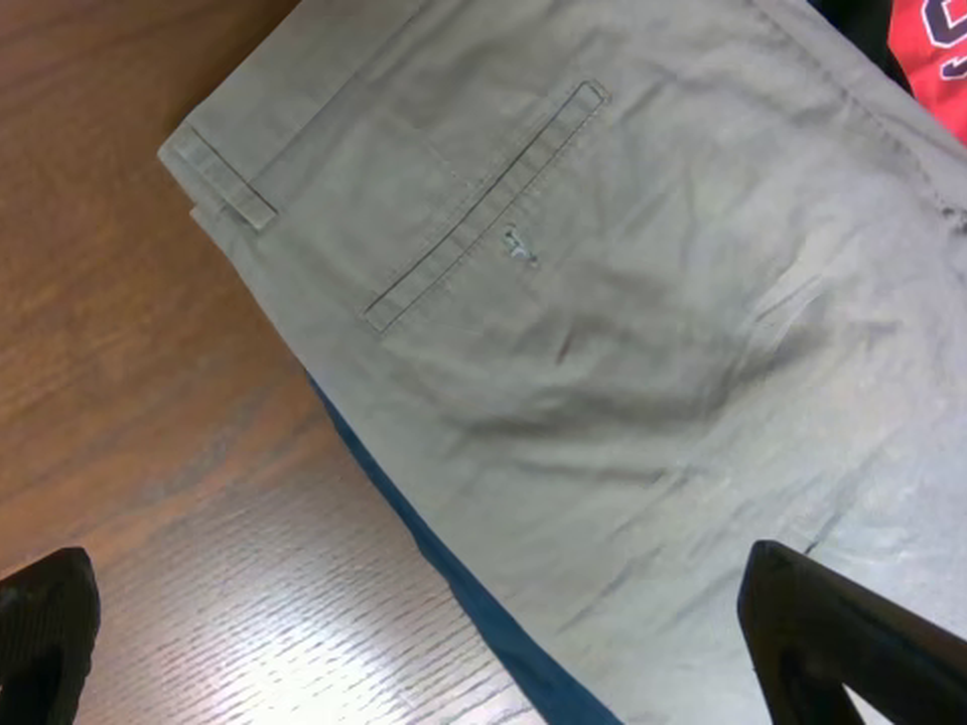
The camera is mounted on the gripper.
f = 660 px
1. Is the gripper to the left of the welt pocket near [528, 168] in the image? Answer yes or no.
yes
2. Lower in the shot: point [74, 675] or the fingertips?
point [74, 675]
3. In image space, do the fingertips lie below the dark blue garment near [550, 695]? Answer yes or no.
no
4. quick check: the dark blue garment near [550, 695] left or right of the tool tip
right
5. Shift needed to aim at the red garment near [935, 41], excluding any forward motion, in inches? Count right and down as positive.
[10.0, -3.2]
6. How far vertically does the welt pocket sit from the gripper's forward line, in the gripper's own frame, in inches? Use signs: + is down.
-1.2
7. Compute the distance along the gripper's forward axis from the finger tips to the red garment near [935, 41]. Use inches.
11.2
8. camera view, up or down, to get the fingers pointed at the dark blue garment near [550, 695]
down
